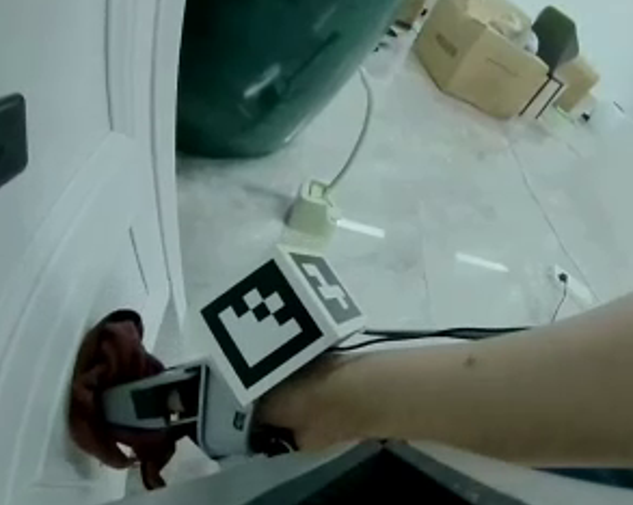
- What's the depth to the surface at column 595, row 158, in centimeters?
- 185.3 centimeters
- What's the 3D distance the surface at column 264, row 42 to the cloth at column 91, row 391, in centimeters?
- 55.0 centimeters
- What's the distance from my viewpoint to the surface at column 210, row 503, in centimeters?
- 6.5 centimeters
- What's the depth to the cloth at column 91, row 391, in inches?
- 8.2 inches
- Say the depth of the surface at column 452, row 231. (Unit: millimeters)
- 1014 millimeters
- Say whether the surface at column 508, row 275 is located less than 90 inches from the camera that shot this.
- yes
